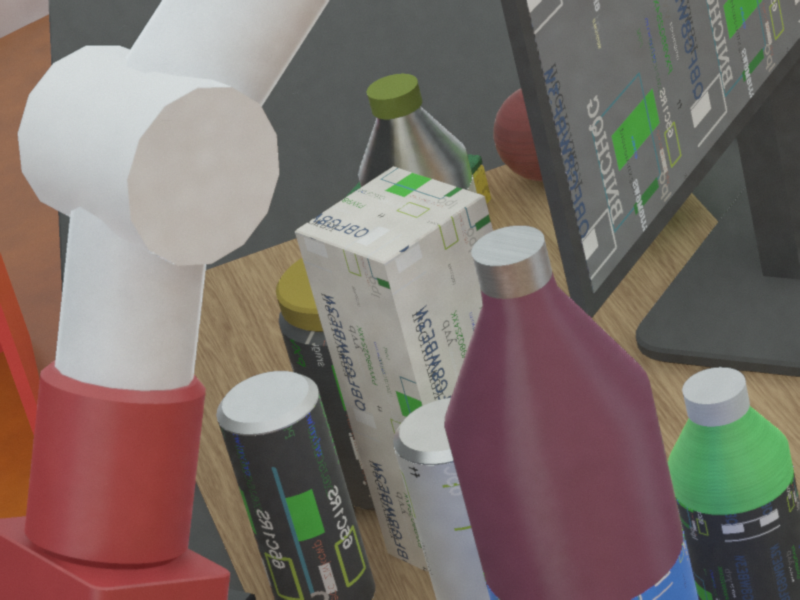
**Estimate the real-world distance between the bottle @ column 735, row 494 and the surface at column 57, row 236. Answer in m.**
It's about 2.37 metres.

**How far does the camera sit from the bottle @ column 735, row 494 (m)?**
Depth: 1.32 metres.

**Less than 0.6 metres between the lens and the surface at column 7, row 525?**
no

